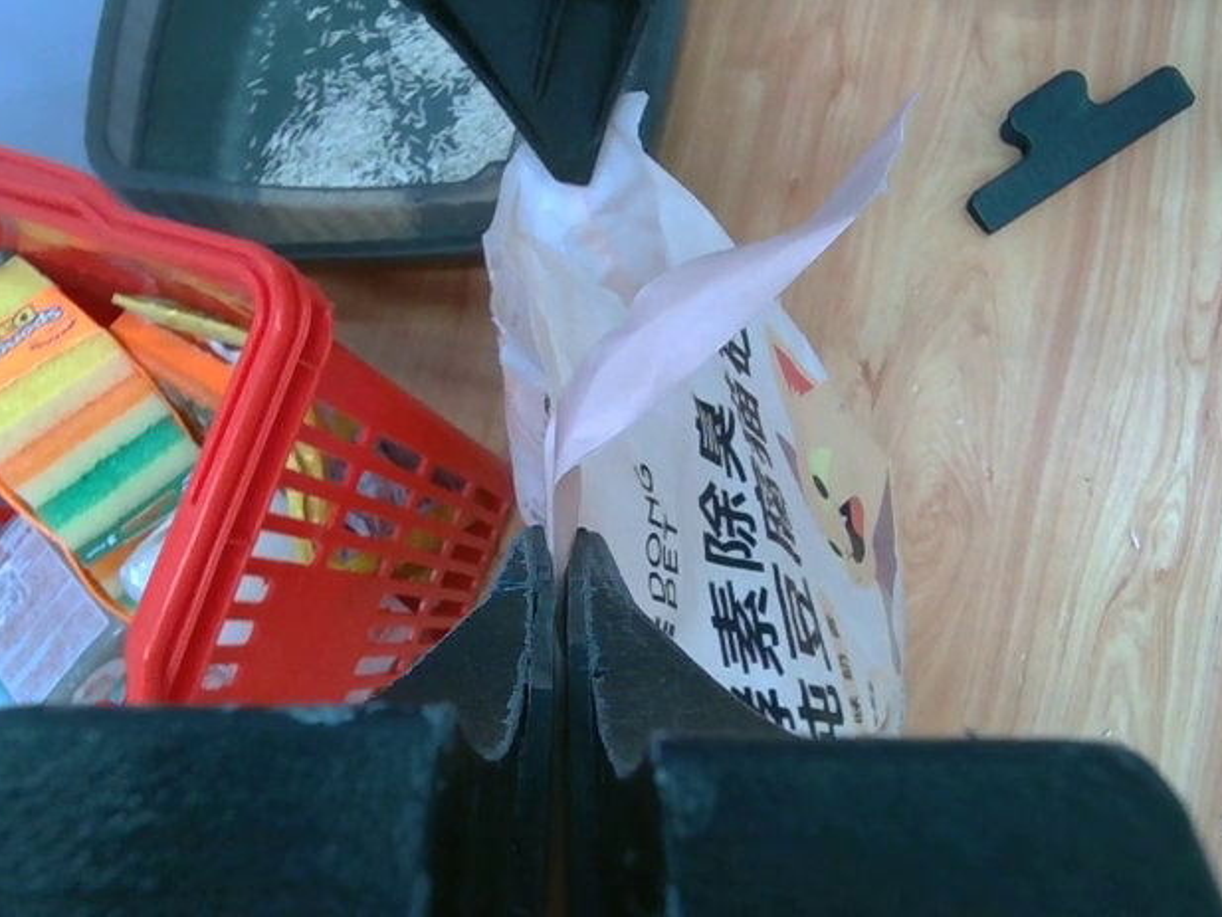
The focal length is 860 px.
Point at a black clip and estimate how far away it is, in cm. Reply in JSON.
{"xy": [1070, 133], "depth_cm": 38.6}
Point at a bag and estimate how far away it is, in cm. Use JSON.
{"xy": [692, 450], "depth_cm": 20.8}
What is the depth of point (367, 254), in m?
0.46
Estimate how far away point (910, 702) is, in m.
0.38
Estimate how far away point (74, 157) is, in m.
0.57
